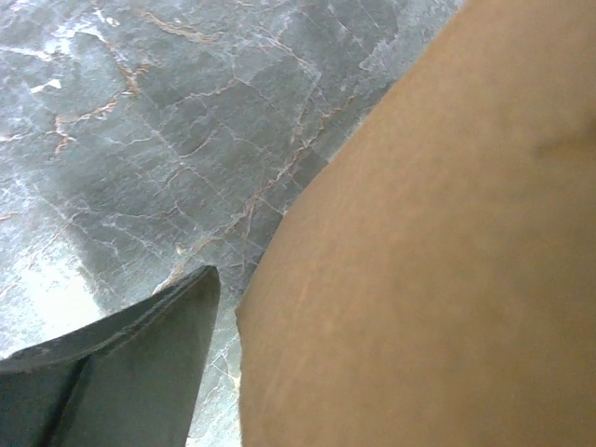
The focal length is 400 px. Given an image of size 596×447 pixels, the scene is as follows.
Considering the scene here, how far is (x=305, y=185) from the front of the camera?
184mm

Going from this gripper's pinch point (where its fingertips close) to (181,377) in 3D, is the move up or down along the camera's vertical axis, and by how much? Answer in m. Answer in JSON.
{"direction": "down", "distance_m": 0.024}

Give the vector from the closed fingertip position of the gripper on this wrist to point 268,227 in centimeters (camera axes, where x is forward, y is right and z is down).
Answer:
(3.1, -2.3, -1.7)

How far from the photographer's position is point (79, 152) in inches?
6.12

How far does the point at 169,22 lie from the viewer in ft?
0.534

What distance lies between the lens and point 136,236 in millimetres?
163

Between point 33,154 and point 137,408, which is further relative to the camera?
point 33,154

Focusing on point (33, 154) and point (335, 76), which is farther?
point (335, 76)

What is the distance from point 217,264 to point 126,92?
76 mm

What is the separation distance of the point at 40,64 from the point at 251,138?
0.258 feet

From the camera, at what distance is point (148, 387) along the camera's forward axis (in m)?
0.095

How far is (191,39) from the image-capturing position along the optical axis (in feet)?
0.544

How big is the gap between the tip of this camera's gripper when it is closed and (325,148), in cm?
6.6

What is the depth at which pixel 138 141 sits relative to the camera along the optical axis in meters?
0.161

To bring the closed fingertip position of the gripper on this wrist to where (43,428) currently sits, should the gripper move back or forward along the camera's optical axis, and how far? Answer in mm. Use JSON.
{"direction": "back", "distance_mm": 86}

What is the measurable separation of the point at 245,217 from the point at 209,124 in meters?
0.041

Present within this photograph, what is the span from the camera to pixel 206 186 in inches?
6.71

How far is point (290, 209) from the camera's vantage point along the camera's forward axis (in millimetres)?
178

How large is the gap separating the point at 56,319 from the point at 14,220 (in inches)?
1.53

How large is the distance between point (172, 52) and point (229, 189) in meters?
0.058

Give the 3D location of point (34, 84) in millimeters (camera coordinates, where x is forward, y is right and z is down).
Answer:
(150, -93, -49)

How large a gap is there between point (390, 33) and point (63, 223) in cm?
16.6

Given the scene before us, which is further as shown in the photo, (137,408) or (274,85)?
(274,85)

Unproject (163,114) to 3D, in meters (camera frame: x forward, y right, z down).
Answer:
(0.164, -0.053, -0.043)

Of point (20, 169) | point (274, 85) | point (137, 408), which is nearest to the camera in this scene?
point (137, 408)

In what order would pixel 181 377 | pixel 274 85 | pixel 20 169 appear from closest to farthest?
pixel 181 377 → pixel 20 169 → pixel 274 85

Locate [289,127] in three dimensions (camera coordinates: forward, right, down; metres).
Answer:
(0.180, -0.004, -0.043)
